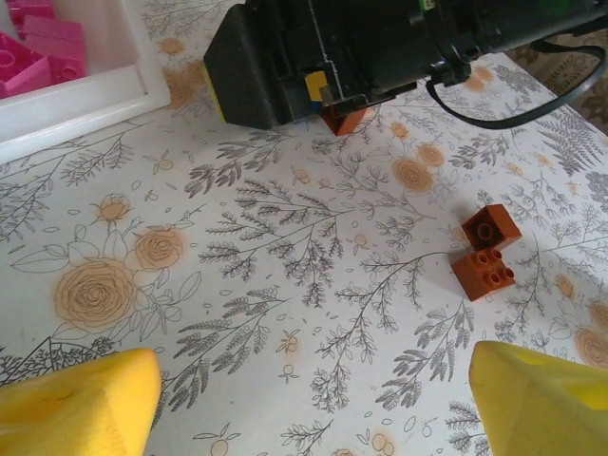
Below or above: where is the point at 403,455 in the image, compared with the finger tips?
below
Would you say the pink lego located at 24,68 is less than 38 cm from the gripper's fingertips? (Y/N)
Y
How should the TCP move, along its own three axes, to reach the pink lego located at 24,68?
left by 16.4 cm, up by 6.3 cm, forward by 15.8 cm
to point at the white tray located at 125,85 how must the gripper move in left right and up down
left by 11.6 cm, up by 5.2 cm
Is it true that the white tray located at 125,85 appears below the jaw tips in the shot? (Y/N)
N
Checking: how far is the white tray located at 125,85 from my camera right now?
roughly 22.9 cm
